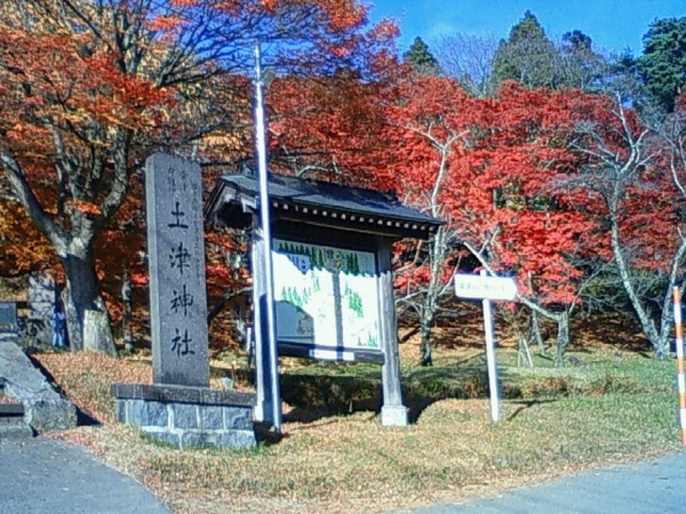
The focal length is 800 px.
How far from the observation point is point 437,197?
23.5 meters

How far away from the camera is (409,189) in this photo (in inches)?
904

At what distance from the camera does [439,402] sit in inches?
541

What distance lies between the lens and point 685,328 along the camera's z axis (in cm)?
2416

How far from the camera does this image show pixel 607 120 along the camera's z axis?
27.0 meters

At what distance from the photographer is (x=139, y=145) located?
15570mm

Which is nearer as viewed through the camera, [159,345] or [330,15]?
[159,345]

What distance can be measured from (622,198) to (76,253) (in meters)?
17.2

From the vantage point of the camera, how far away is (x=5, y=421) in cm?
850

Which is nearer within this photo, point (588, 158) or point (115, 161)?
point (115, 161)

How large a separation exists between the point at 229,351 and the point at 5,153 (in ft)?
33.9

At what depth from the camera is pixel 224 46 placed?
46.7ft

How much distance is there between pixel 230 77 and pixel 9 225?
674 cm

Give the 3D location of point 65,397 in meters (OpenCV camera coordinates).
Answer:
(-3.54, 1.79, 10.25)

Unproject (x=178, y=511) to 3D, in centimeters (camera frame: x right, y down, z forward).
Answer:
(-129, 199, 628)

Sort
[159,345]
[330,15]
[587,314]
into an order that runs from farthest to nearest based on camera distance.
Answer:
[587,314] → [330,15] → [159,345]

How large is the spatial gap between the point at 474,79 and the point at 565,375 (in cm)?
1734

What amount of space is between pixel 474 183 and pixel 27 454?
19.2 meters

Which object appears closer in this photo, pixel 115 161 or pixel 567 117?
pixel 115 161

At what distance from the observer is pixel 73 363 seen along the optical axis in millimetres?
12938

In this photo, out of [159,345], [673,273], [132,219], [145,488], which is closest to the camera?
[145,488]

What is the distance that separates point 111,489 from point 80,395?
451cm

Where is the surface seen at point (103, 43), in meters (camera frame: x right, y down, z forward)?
(-4.17, -3.72, 13.96)
